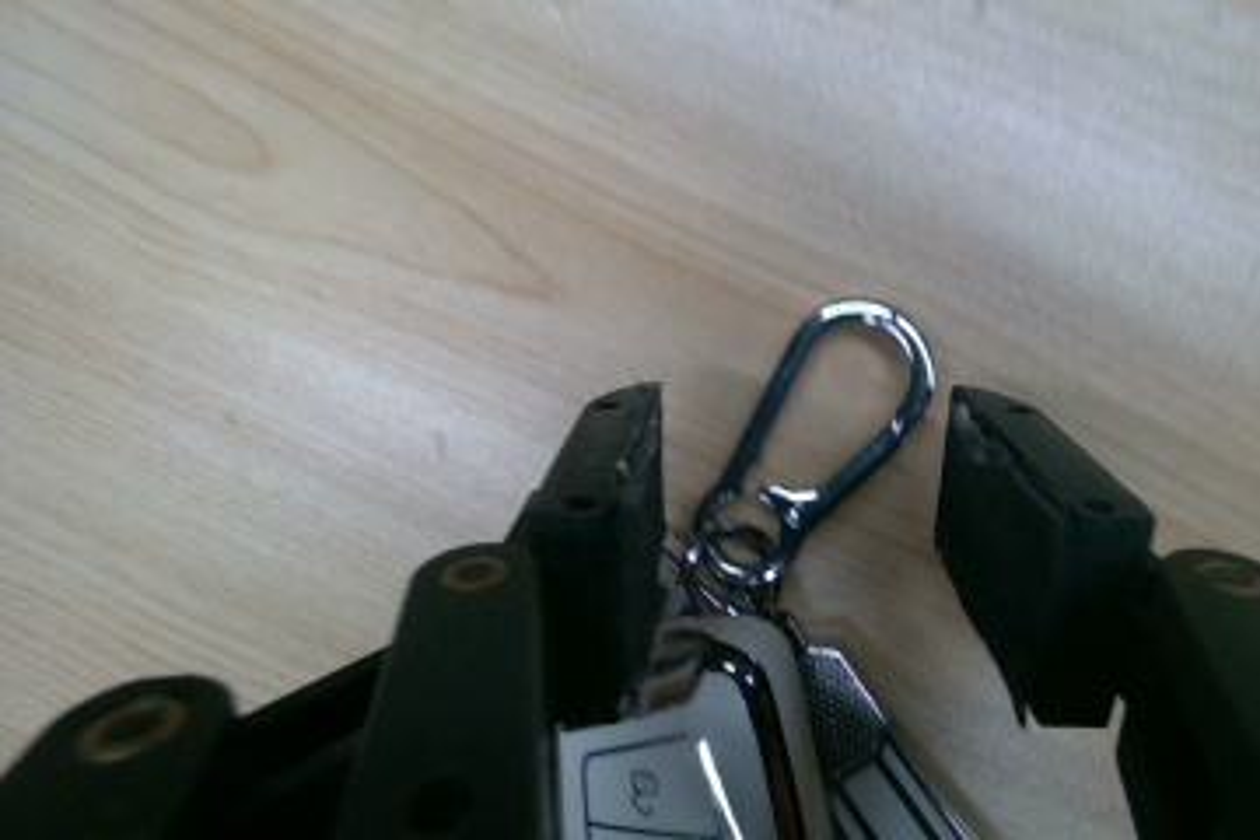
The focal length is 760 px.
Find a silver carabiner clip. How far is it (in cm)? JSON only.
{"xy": [799, 505], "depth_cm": 11.5}
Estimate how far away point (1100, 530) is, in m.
0.069
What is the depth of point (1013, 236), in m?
0.111
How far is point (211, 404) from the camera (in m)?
0.120
